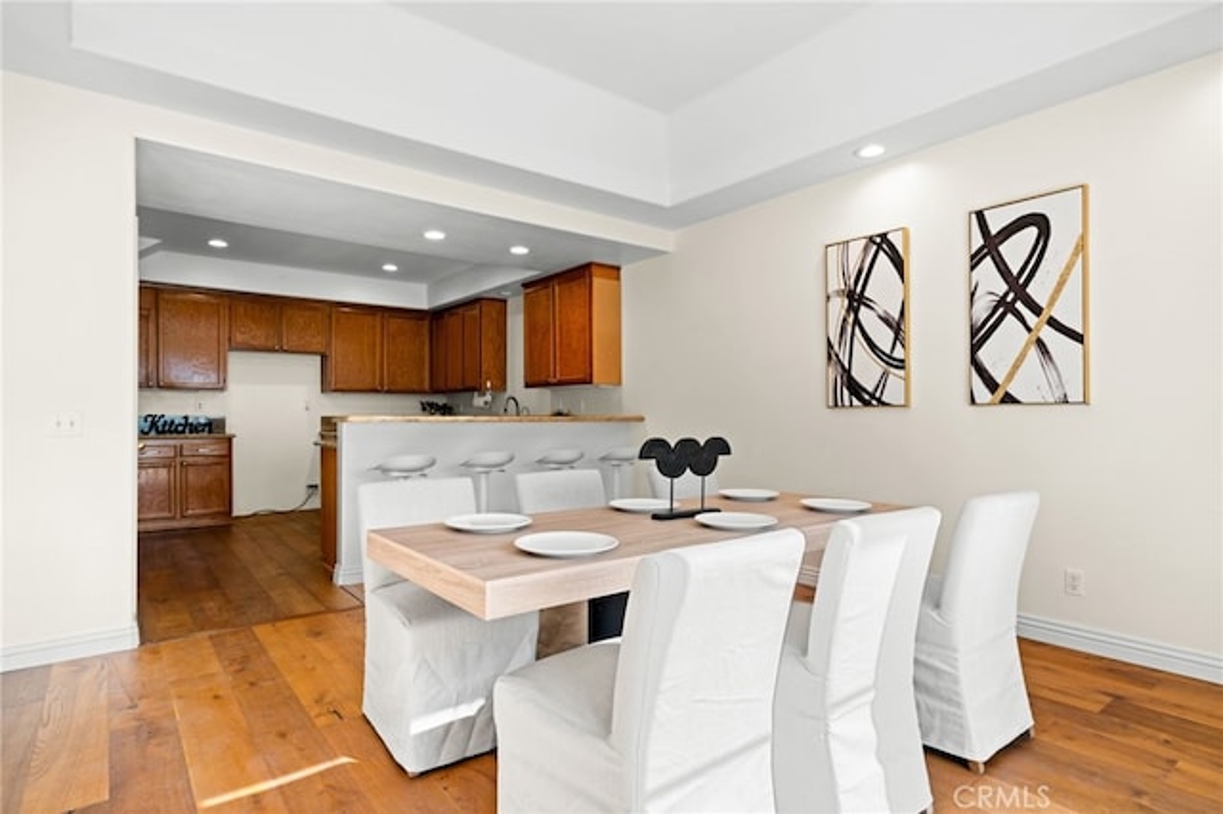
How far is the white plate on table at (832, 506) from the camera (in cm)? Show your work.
Endpoints: (800, 504), (872, 507)
Real size ≈ 27.5 cm
Size in pixels = √((872 - 800)² + (507 - 504)²) = 72 px
Focal length ≈ 670 px
Distance = focal length × real size / size in pixels = 670 × 27.5 / 72 = 255.9 cm
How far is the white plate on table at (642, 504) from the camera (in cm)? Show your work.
Endpoints: (608, 504), (669, 504)
Real size ≈ 23.5 cm
Size in pixels = 669 - 608 = 61 px
Distance = focal length × real size / size in pixels = 670 × 23.5 / 61 = 258.1 cm
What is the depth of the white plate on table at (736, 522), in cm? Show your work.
Endpoints: (694, 519), (778, 523)
Real size ≈ 27.6 cm
Size in pixels = √((778 - 694)² + (523 - 519)²) = 84 px
Distance = focal length × real size / size in pixels = 670 × 27.6 / 84 = 220.1 cm
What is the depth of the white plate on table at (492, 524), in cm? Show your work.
Endpoints: (443, 522), (531, 522)
Real size ≈ 27.9 cm
Size in pixels = 531 - 443 = 88 px
Distance = focal length × real size / size in pixels = 670 × 27.9 / 88 = 212.4 cm
